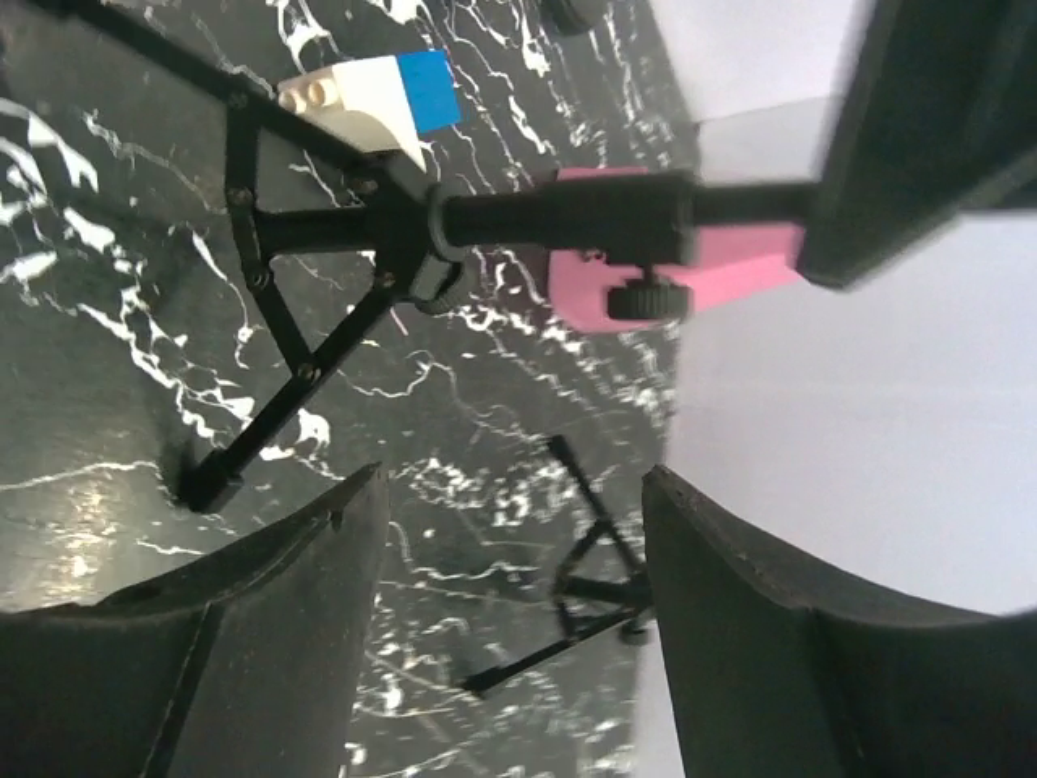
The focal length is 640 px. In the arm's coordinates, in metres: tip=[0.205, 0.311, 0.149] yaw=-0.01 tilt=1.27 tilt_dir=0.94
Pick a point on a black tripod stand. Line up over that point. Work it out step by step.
Black tripod stand: at (632, 595)
Where the gripper would land: (161, 457)
Gap right in the picture ≈ 0.267 m
Gap up in the picture ≈ -0.101 m
Picture right, in the arm's axes = (cos(yaw), sin(yaw)) = (cos(-0.01), sin(-0.01)) = (1.000, -0.010)
Picture up, in the arm's axes = (-sin(yaw), cos(yaw)) = (0.010, 1.000)
Move = gap right * picture right + gap up * picture up = 0.267 * (1.000, -0.010) + (-0.101) * (0.010, 1.000) = (0.266, -0.104) m
New position = tip + move = (0.205, 0.311) + (0.266, -0.104) = (0.471, 0.207) m
Length of the move = sqrt(0.266^2 + (-0.104)^2) = 0.286 m
Lined up before moving (within 0.02 m)? 0.286 >= 0.02, so no
